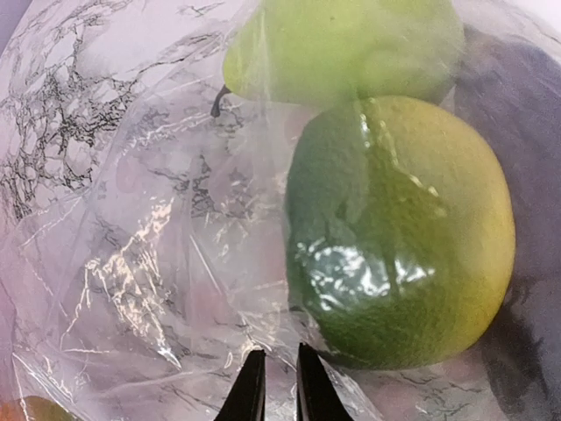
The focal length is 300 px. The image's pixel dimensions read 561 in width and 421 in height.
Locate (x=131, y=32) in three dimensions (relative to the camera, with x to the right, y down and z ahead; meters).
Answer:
(-0.106, -0.131, 0.182)

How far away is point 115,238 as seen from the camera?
0.157m

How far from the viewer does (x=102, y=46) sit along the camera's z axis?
7.58 inches

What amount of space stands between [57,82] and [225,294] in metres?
0.245

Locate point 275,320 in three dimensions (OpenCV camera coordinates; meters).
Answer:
(0.001, 0.048, 0.122)

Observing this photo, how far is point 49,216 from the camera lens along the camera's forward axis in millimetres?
182

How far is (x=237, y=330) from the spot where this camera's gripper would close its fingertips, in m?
0.038

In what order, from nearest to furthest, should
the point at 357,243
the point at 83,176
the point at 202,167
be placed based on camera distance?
the point at 357,243, the point at 202,167, the point at 83,176

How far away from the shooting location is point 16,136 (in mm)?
224

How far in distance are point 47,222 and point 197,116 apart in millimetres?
146

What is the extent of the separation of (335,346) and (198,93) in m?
0.139

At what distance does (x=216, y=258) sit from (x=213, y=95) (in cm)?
8.3

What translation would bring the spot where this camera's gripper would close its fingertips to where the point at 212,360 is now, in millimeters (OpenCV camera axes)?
(-31, 21, 36)

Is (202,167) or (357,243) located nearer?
(357,243)

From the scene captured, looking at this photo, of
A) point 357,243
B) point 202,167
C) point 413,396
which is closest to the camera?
point 357,243

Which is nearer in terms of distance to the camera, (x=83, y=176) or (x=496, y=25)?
(x=496, y=25)

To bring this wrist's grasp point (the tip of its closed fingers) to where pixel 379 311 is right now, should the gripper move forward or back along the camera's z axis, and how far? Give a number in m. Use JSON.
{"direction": "back", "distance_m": 0.039}

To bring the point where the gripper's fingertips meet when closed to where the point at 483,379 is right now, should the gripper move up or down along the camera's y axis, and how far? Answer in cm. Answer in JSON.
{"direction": "down", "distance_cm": 2.1}

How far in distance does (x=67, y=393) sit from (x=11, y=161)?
221 mm

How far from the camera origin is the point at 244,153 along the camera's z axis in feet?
0.451

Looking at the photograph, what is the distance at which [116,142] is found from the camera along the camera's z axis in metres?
0.167

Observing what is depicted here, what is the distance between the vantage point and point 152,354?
0.457ft

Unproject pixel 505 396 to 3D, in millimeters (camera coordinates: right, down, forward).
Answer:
(100, 81, 86)

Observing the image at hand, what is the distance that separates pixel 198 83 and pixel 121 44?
0.097 meters

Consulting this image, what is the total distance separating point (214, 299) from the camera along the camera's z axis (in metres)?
0.132

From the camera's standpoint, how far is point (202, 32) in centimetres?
15.9

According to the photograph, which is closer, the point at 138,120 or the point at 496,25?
the point at 496,25
